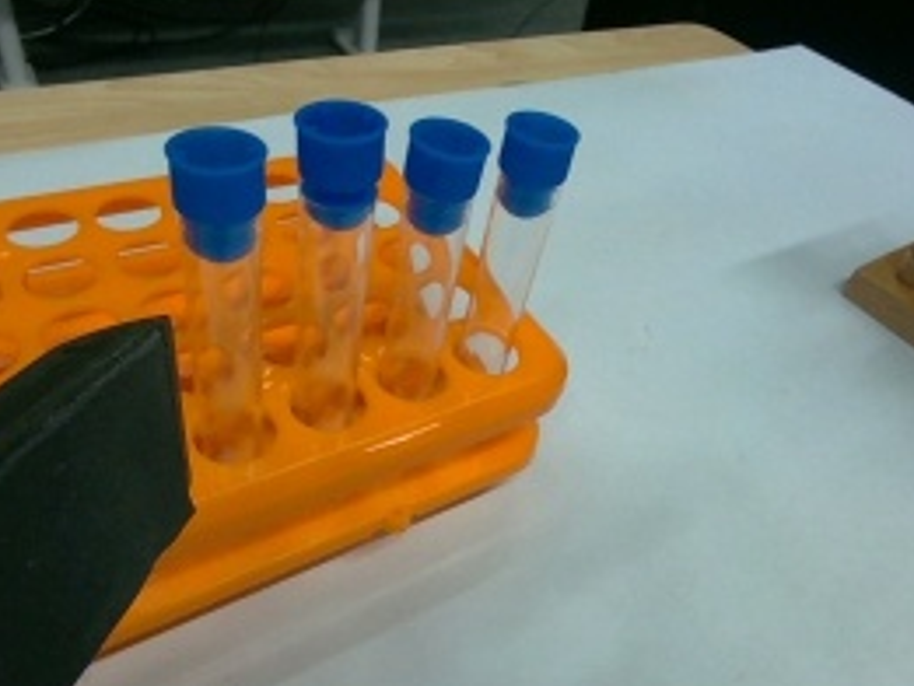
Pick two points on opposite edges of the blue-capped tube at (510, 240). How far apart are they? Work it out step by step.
True size ≈ 1.4 cm
Edge pixels: (484, 233), (541, 250)
Size in pixels = √((541 − 484)² + (250 − 233)²) = 59 px
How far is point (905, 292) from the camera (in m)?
0.323
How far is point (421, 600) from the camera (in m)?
0.197
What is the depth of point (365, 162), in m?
0.132
